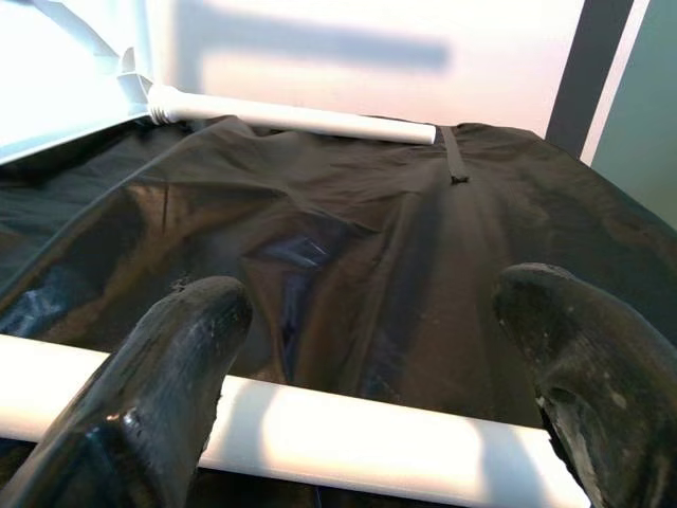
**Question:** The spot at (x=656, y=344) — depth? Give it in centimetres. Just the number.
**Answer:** 6.3

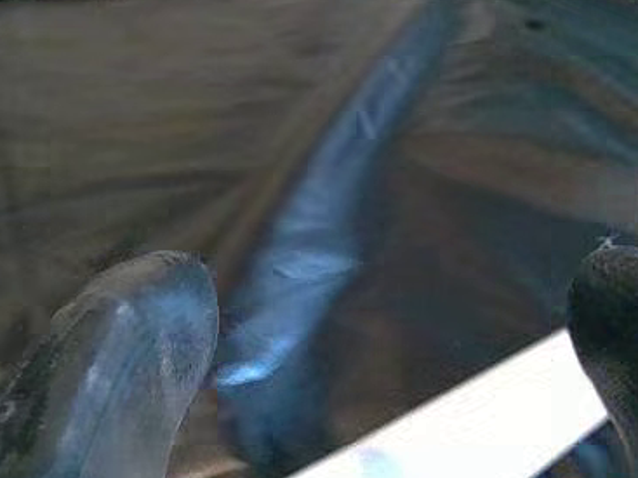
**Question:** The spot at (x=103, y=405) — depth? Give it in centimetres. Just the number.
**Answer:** 6.5

